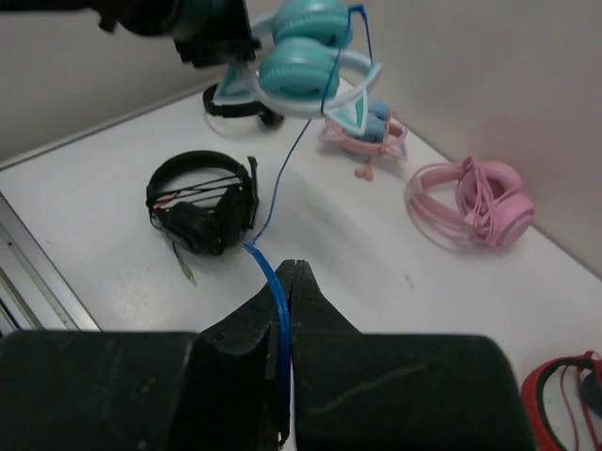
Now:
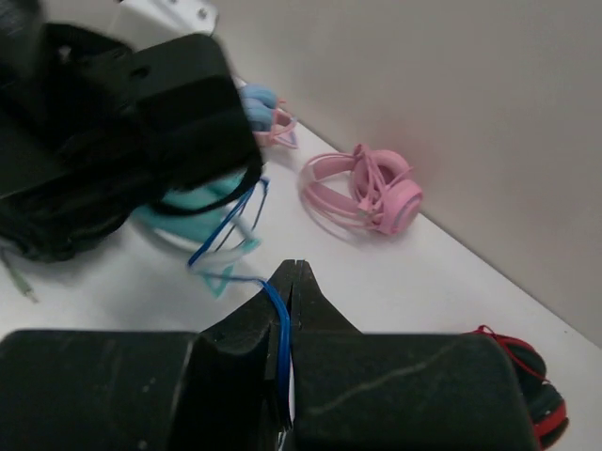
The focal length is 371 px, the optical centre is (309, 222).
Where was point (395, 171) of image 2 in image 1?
[506, 185]
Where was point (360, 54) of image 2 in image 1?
[476, 67]
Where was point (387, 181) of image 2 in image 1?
[495, 196]
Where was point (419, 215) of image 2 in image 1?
[530, 230]
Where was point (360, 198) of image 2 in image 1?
[467, 211]
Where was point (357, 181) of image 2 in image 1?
[465, 192]
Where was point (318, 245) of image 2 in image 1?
[421, 254]
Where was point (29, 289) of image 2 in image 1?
[191, 275]
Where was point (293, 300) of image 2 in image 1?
on the gripper
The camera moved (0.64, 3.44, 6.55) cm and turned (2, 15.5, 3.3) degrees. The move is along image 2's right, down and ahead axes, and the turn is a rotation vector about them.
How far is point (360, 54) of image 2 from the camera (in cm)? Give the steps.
Match in image 1: (476, 67)
Lens distortion: small
Without the rotation = (476, 67) rotated by (-2, -15.5, -3.3) degrees = (357, 87)
Parallax in y = 87 − 54 = 33 px
Pixels from centre = 87 − 222 = -135 px
Depth = (focal length × move down − pixels from centre × move ahead) / parallax = (371 × 3.44 − (-135) × 6.55) / 33 = (1276.24 − (-884.25)) / 33 = 2160.49 / 33 = 65.5 cm
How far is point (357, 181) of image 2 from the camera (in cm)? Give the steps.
Match in image 1: (465, 192)
Lens distortion: small
Without the rotation = (465, 192) rotated by (-2, -15.5, -3.3) degrees = (355, 201)
Parallax in y = 201 − 181 = 20 px
Pixels from centre = 201 − 222 = -21 px
Depth = (focal length × move down − pixels from centre × move ahead) / parallax = (371 × 3.44 − (-21) × 6.55) / 20 = (1276.24 − (-137.55)) / 20 = 1413.79 / 20 = 70.7 cm
